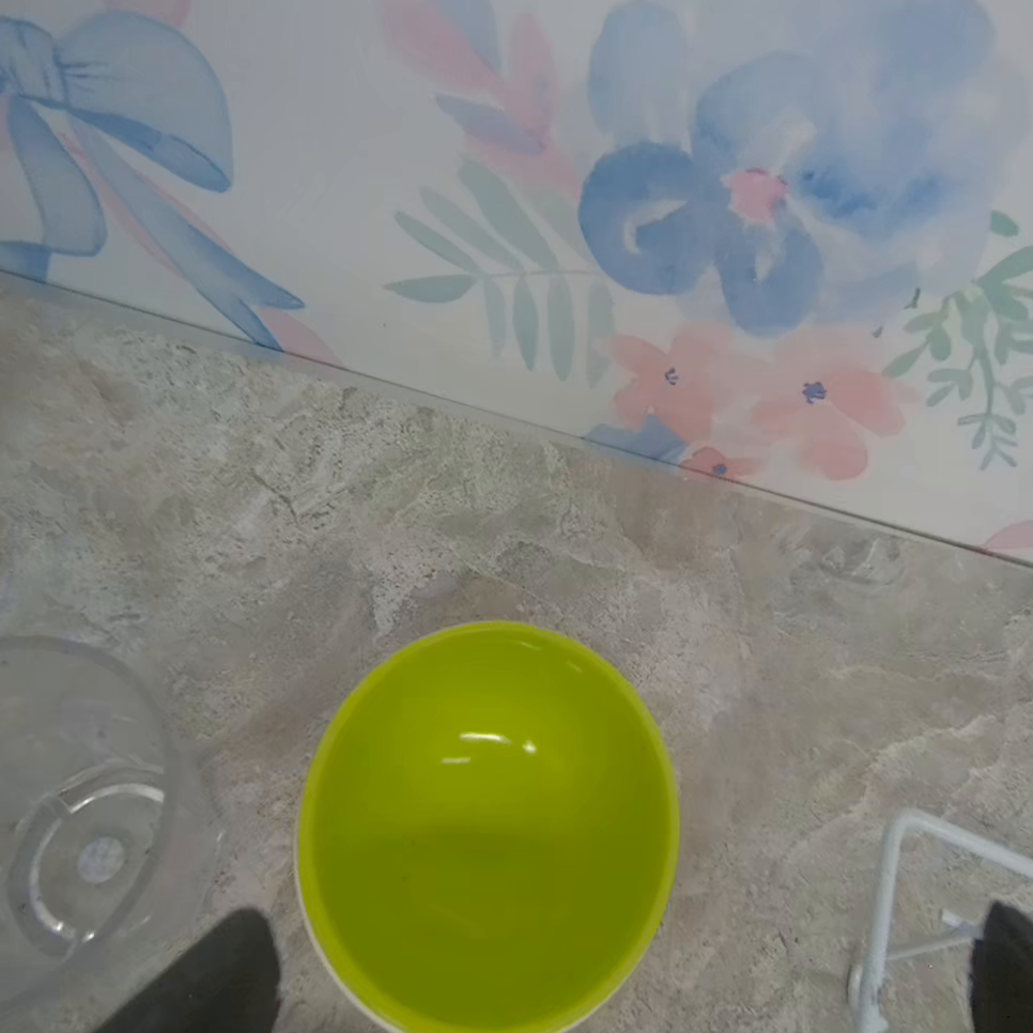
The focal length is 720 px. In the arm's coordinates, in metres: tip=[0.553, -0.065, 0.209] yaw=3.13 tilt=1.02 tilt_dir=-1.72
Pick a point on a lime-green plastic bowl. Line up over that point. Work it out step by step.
Lime-green plastic bowl: at (488, 804)
Where the gripper would land: (509, 979)
Offset right in the picture ≈ -0.010 m
Offset up in the picture ≈ 0.052 m
Picture right, in the arm's axes = (cos(yaw), sin(yaw)) = (cos(3.13), sin(3.13)) = (-1.000, 0.012)
Picture up, in the arm's axes = (-sin(yaw), cos(yaw)) = (-0.012, -1.000)
Move = offset right × picture right + offset up × picture up = -0.010 × (-1.000, 0.012) + 0.052 × (-0.012, -1.000) = (0.009, -0.052) m
Target = tip + move = (0.553, -0.065) + (0.009, -0.052) = (0.562, -0.117) m
Distance to move = √(0.009² + (-0.052)²) = 0.053 m
Lined up to begin with (within 0.02 m)? 0.053 ≥ 0.02, so no
